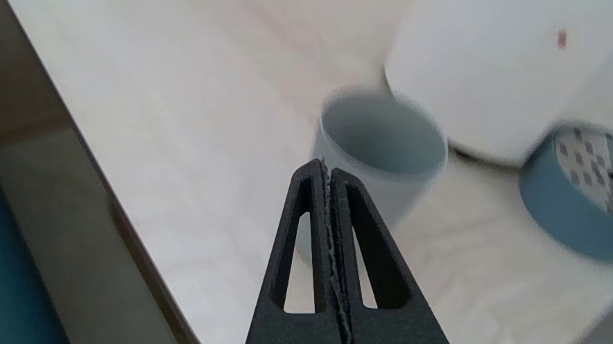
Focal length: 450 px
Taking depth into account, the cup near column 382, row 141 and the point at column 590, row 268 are 226 millimetres apart.
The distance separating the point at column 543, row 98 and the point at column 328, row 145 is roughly 224 millimetres.
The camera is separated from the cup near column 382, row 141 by 306 millimetres.
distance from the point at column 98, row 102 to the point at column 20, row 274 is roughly 280 millimetres
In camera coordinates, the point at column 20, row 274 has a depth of 519 millimetres.
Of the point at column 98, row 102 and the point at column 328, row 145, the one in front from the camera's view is the point at column 328, row 145.
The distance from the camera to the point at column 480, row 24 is 366 millimetres.
